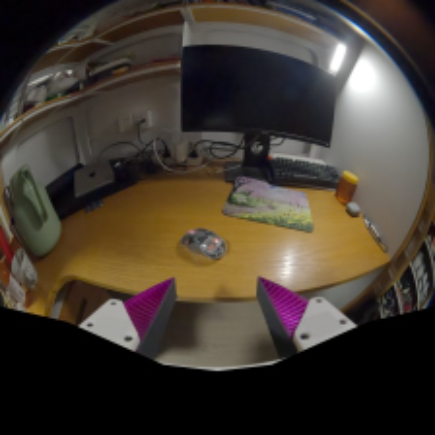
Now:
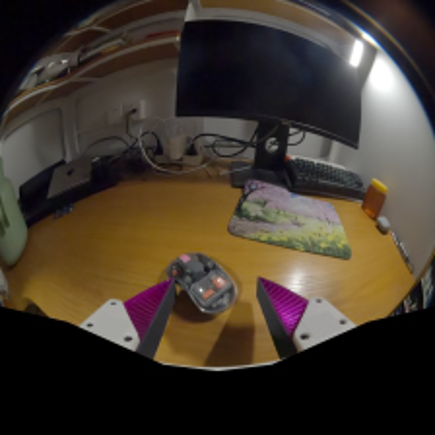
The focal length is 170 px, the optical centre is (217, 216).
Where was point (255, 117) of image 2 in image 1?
[242, 130]
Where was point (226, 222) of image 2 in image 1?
[220, 207]
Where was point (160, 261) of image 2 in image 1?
[179, 232]
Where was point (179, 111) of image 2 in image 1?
[184, 128]
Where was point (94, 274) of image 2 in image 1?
[133, 244]
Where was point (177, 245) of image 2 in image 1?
[189, 222]
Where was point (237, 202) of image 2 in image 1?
[229, 193]
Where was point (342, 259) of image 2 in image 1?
[305, 232]
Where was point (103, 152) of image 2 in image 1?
[116, 155]
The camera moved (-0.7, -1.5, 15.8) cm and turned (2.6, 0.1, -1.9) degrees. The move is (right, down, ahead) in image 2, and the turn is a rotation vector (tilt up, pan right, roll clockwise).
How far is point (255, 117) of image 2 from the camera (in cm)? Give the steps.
Same point in image 1: (242, 130)
Lens distortion: too large to triangulate
Depth ≈ 35.6 cm
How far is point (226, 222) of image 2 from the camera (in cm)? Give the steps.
Same point in image 1: (220, 207)
Lens distortion: small
With the camera's turn undone = (220, 207) rotated by (-2.6, -0.1, 1.9) degrees = (220, 215)
Disparity in y = 215 - 222 = -7 px, too small to triangulate
Depth ≈ 32.8 cm
